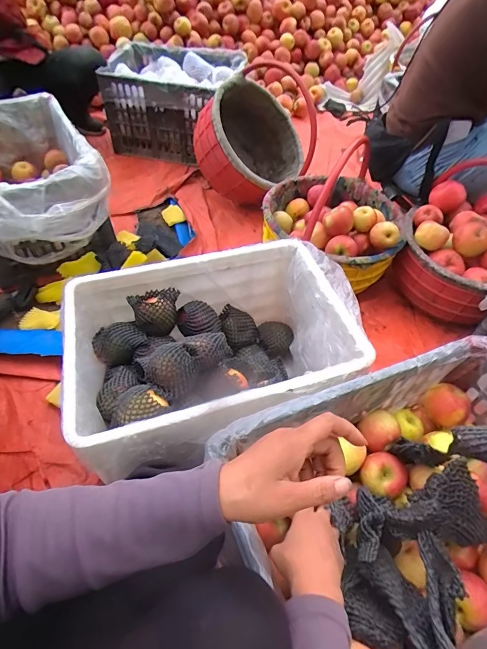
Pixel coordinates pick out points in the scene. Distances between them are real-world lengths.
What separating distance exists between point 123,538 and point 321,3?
9.252 ft

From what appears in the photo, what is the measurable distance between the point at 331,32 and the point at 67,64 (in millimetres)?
1588

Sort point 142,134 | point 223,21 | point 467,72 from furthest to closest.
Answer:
point 223,21 → point 142,134 → point 467,72

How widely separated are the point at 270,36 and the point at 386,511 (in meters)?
2.526

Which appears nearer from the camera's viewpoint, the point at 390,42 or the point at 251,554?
the point at 251,554

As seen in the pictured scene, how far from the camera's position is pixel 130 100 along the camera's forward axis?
1403mm

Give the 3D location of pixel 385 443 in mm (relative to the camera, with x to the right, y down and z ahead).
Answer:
(236, 197, 617)

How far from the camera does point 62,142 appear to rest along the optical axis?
1131 millimetres

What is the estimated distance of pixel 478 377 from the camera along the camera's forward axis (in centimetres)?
64.4

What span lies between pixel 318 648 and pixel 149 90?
158.1 cm

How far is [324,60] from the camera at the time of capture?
7.034 feet

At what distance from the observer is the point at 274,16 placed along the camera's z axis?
213.1cm

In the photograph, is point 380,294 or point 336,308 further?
point 380,294

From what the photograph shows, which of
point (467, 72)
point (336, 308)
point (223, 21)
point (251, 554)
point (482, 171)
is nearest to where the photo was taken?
point (251, 554)

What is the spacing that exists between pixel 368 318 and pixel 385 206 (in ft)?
1.085

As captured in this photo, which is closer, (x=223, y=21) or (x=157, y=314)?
(x=157, y=314)

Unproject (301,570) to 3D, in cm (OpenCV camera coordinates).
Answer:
(6.1, 25.9, 39.0)

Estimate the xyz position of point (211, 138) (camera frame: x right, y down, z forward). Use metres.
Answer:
(-0.102, -0.601, 1.197)

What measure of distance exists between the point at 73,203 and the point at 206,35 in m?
1.762

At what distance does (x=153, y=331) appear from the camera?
0.757 metres

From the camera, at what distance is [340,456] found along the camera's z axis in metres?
0.322

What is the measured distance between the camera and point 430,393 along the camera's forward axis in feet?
2.215

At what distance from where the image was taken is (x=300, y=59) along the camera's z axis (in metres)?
2.148
